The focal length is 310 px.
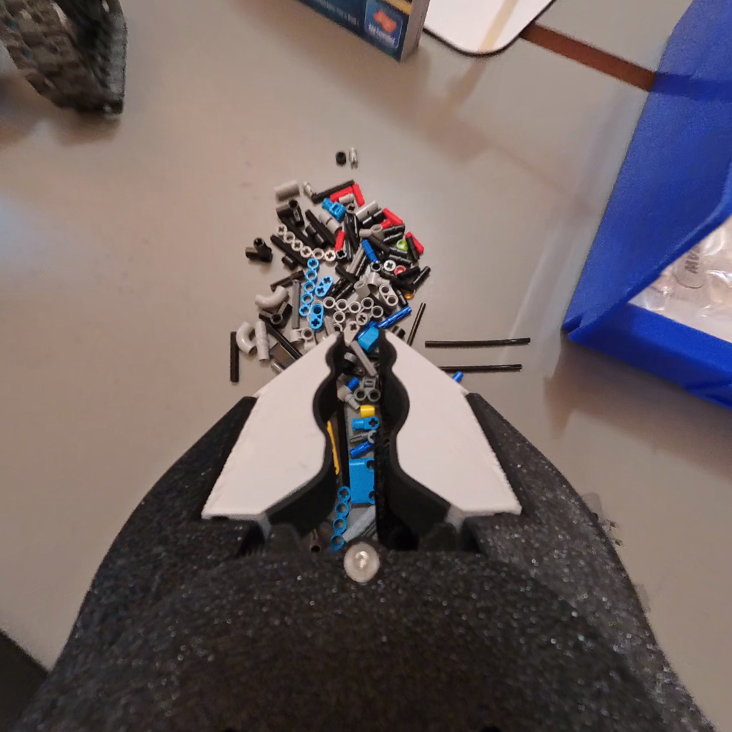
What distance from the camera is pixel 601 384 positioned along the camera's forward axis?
0.600ft

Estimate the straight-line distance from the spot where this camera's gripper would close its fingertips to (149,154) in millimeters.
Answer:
217

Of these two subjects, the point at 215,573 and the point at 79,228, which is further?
the point at 79,228

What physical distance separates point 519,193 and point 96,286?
0.29 metres

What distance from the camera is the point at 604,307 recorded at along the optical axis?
0.449ft

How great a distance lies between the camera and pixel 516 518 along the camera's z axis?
6.2cm

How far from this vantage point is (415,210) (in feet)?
0.69

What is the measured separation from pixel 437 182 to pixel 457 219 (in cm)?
3.2

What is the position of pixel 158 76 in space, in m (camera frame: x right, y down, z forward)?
(-0.158, -0.221, 0.234)

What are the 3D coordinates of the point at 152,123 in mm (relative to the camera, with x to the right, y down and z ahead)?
(-157, -178, 226)

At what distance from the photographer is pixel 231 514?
0.06m

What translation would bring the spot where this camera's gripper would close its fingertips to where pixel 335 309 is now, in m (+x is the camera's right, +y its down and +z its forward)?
(-0.018, -0.020, 0.037)

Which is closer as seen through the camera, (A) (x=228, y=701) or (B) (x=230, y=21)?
(A) (x=228, y=701)

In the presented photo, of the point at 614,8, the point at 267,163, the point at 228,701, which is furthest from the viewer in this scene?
the point at 614,8

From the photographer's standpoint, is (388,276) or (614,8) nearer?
(388,276)

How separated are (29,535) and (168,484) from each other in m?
0.19

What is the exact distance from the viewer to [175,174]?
8.54 inches

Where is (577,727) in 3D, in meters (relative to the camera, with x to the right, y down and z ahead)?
(0.025, 0.043, 0.036)

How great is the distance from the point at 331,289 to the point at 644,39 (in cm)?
31.1

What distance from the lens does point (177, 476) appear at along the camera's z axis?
0.07 metres

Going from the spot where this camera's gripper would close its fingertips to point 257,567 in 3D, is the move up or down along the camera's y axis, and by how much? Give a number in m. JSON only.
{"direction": "down", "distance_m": 0.048}

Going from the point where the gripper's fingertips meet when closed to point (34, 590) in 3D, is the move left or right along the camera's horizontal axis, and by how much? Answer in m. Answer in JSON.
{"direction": "left", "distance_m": 0.177}

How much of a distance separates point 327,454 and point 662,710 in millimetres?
64

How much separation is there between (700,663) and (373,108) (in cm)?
38.1

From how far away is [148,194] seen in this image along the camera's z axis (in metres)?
0.21

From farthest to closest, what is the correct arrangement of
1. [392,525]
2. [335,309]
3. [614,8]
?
1. [614,8]
2. [335,309]
3. [392,525]

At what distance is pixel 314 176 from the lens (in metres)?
0.21
